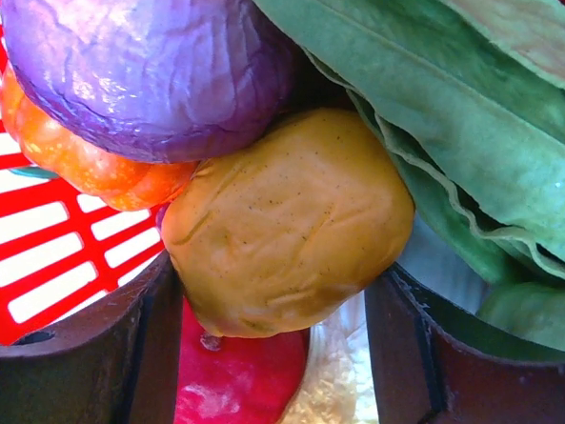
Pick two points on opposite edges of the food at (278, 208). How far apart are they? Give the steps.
Actual size ≈ 4.8 cm
Edge pixels: (247, 149), (332, 310)
Size in pixels = √((332 − 247)² + (310 − 149)²) = 182 px
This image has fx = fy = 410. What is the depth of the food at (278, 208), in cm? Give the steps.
Depth = focal length × actual size ÷ size in pixels = 410 × 4.8 ÷ 182 = 10.8 cm
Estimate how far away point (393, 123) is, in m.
0.086
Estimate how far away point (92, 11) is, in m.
0.084
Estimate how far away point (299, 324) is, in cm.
11.0
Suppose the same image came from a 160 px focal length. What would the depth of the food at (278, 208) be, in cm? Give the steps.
Depth = focal length × actual size ÷ size in pixels = 160 × 4.8 ÷ 182 = 4.2 cm
